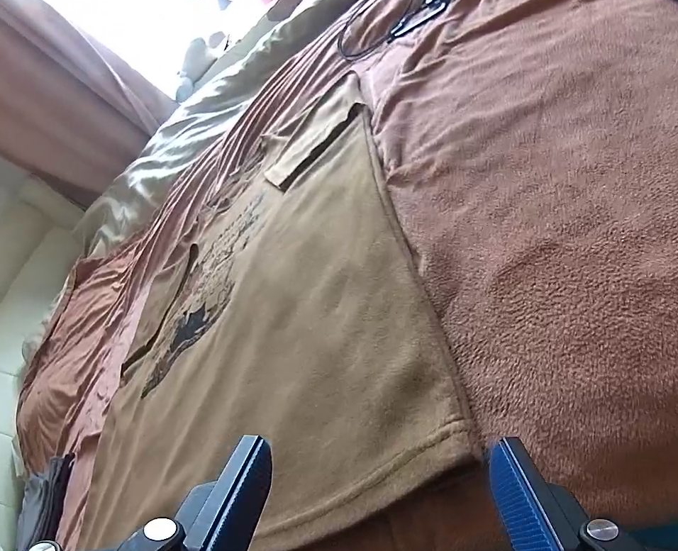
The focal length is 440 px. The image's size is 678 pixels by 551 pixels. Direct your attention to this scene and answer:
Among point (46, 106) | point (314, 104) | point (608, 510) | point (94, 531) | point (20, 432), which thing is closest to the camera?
point (608, 510)

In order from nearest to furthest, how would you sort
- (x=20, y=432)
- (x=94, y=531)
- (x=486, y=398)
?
(x=486, y=398)
(x=94, y=531)
(x=20, y=432)

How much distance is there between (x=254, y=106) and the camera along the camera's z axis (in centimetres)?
95.2

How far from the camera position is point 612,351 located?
0.15 metres

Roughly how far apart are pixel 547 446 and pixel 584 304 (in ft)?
0.21

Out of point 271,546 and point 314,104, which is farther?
point 314,104

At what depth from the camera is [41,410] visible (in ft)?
3.15

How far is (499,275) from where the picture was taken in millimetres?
217

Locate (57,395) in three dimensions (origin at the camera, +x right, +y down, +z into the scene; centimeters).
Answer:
(-73.0, 27.5, 96.4)

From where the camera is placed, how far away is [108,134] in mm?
1665

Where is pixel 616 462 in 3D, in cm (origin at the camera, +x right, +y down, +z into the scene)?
(10.1, 6.6, 13.2)

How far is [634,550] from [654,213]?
161 mm

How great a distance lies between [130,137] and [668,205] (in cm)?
192.1

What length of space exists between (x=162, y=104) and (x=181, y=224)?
1.00 metres

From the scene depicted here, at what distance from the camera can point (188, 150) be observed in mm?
1248

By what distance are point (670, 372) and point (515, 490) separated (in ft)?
0.30

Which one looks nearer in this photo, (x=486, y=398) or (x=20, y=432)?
(x=486, y=398)

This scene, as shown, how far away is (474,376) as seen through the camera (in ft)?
0.65

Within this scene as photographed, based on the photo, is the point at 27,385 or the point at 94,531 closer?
the point at 94,531

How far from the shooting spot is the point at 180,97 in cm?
171.6

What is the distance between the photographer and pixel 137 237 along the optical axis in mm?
1341

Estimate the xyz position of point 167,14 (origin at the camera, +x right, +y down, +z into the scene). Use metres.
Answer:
(-0.838, -1.262, 1.779)

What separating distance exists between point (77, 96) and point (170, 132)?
0.58 m
